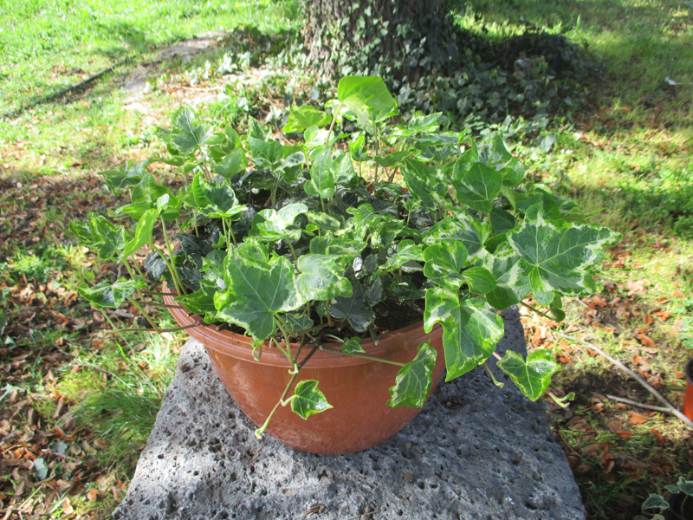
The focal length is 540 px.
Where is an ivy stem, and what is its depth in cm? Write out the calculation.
Location: (286, 393)
Endpoints: (256, 437), (317, 343)
Apparent size = √((317 − 256)² + (437 − 343)²) = 112 px
Physical size ≈ 9.8 cm
Depth = focal length × physical size ÷ apparent size = 540 × 9.8 ÷ 112 = 47.2 cm
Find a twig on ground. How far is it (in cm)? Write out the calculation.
Location: (638, 404)
Endpoints: (606, 396), (670, 412)
Apparent size = √((670 − 606)² + (412 − 396)²) = 66 px
Physical size ≈ 11.2 cm
Depth = focal length × physical size ÷ apparent size = 540 × 11.2 ÷ 66 = 91.6 cm
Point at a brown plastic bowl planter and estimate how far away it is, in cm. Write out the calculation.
Location: (333, 378)
Endpoints: (174, 318), (431, 391)
Apparent size = √((431 − 174)² + (391 − 318)²) = 267 px
Physical size ≈ 29.9 cm
Depth = focal length × physical size ÷ apparent size = 540 × 29.9 ÷ 267 = 60.5 cm
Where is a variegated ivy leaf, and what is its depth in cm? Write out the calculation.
Location: (559, 254)
Endpoints: (508, 234), (592, 265)
Apparent size = √((592 − 508)² + (265 − 234)²) = 90 px
Physical size ≈ 7.5 cm
Depth = focal length × physical size ÷ apparent size = 540 × 7.5 ÷ 90 = 45.0 cm
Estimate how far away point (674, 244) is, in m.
1.217
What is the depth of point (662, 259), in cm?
118.0
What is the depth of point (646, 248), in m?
1.211
